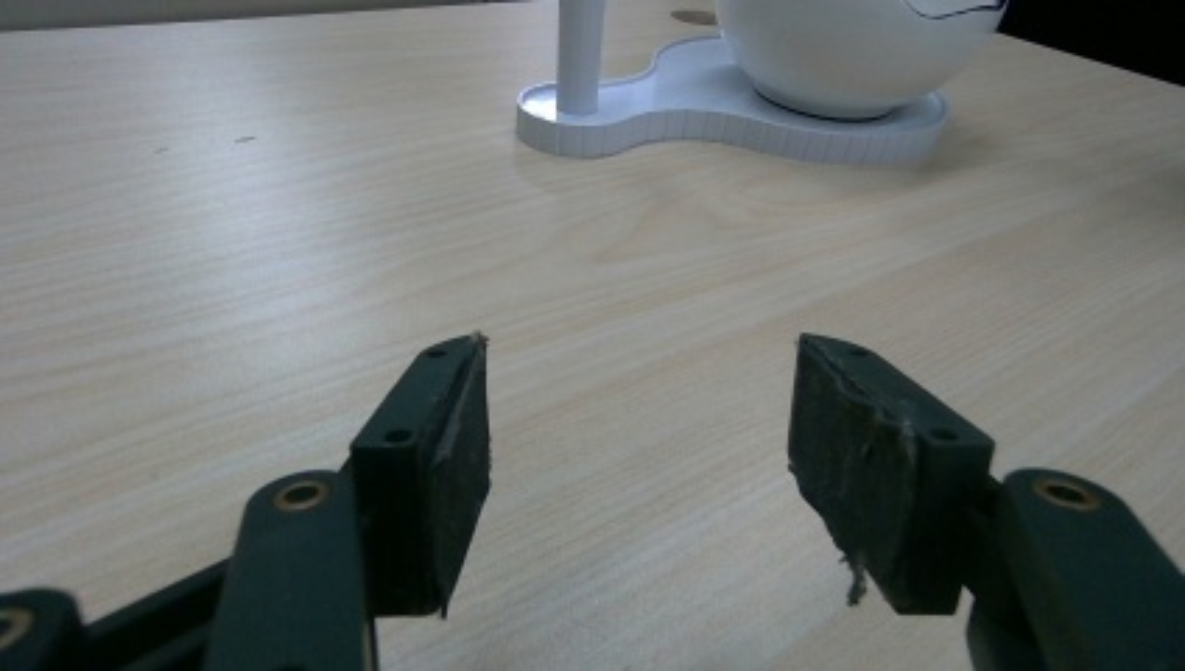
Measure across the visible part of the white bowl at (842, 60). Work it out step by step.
True span ≈ 10.4 cm
Edge pixels: (736, 60), (968, 60)
Span in pixels = 968 - 736 = 232 px
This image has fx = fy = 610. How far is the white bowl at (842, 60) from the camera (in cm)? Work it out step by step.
Distance from the camera = focal length × true span / span in pixels = 610 × 10.4 / 232 = 27.3 cm
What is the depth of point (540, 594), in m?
0.125
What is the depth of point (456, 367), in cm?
8.8
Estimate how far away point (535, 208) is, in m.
0.245
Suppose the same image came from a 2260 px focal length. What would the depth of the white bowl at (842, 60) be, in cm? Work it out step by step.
Distance from the camera = focal length × true span / span in pixels = 2260 × 10.4 / 232 = 101.3 cm
